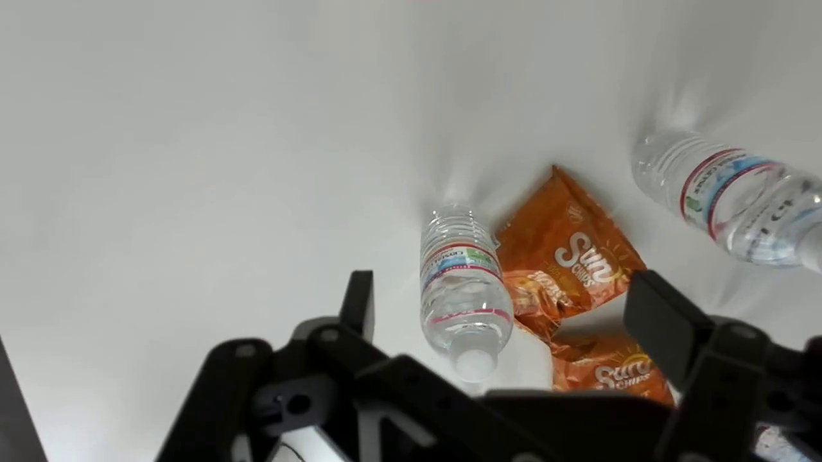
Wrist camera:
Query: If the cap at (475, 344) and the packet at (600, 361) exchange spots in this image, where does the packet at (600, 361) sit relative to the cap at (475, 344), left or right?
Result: left
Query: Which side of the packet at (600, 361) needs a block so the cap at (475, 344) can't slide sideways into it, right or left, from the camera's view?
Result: left
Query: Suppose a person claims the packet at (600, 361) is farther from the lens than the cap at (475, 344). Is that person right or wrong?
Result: right
